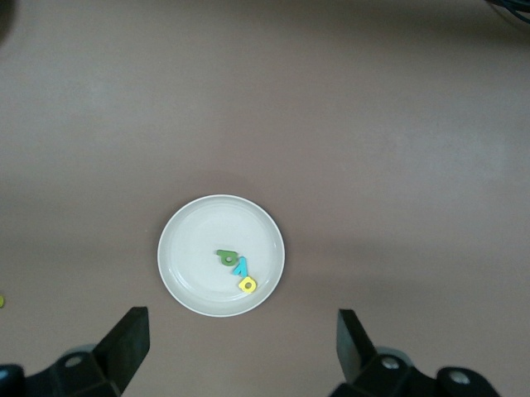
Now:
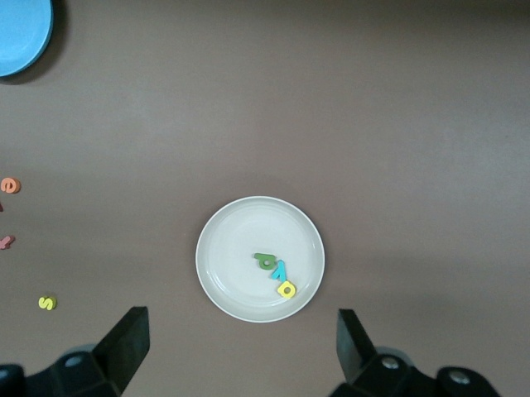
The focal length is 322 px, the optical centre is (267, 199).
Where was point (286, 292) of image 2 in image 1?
[247, 287]
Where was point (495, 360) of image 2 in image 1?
[432, 344]
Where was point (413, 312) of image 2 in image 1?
[364, 304]
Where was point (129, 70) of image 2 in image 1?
[87, 59]
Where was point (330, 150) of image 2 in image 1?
[292, 152]
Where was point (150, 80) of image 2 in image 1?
[110, 71]
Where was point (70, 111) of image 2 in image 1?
[20, 98]
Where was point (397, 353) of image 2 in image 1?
on the gripper
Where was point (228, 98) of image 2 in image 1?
[192, 94]
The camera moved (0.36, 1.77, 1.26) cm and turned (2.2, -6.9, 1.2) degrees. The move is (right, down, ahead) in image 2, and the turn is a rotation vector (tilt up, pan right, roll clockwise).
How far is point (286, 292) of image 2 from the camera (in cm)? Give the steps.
Same point in image 1: (247, 287)
Lens distortion: small
With the camera's turn undone = (247, 287) rotated by (-2.2, 6.9, -1.2) degrees = (288, 300)
Disparity in y = 300 - 292 = 8 px, too small to triangulate
Estimated depth ~ 50.7 cm
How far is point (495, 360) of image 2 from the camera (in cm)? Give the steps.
Same point in image 1: (432, 344)
Lens distortion: small
With the camera's turn undone = (432, 344) rotated by (-2.2, 6.9, -1.2) degrees = (492, 367)
Disparity in y = 367 - 360 = 7 px, too small to triangulate
Estimated depth ~ 50.1 cm
